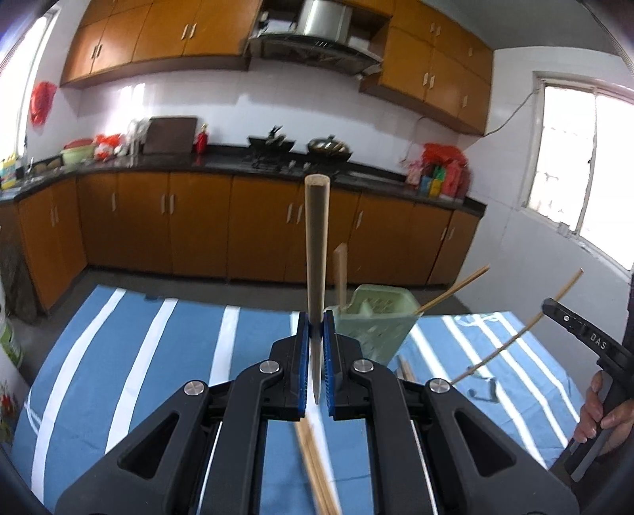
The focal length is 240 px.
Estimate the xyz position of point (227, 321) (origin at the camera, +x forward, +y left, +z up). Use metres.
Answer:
(0.420, 0.163, -0.119)

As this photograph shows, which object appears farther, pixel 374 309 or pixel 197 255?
pixel 197 255

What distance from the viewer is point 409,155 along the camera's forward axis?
1.94 m

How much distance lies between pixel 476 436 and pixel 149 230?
1.61 m

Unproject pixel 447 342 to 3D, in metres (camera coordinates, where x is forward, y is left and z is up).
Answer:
(0.479, -0.299, -0.194)

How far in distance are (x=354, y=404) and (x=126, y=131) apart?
2110 millimetres

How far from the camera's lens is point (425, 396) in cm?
6.0

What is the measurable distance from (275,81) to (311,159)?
708 millimetres

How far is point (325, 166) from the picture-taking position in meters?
1.58

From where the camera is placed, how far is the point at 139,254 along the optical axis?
1287mm

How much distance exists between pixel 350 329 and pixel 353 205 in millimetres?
1244

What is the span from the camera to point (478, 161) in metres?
1.72

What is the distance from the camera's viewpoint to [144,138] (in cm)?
135.0

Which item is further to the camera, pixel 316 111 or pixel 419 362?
pixel 316 111

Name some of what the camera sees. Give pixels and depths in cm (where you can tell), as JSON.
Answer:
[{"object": "wooden chopstick", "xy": [316, 254]}, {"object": "green perforated holder", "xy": [373, 321], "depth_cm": 29.9}]

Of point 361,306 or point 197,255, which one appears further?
point 197,255

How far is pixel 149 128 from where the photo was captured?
1338mm

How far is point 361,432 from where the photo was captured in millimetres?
272
